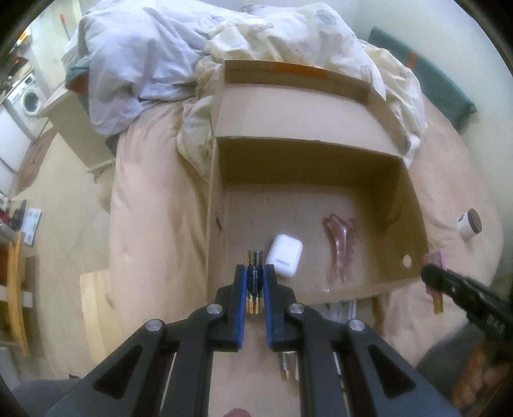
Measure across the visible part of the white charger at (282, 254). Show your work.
Real span ≈ 4.2 cm
Opposite edges: (270, 249), (298, 261)
Span in the image = √((298 - 270)² + (261 - 249)²) = 30 px
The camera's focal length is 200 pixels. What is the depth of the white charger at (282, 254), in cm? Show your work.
Distance from the camera = focal length · real span / span in the image = 200 · 4.2 / 30 = 28.0 cm
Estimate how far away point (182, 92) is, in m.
0.408
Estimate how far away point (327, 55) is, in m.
0.299
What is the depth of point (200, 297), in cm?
24.6
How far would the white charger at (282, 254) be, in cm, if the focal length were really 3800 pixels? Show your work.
Distance from the camera = focal length · real span / span in the image = 3800 · 4.2 / 30 = 532.0 cm
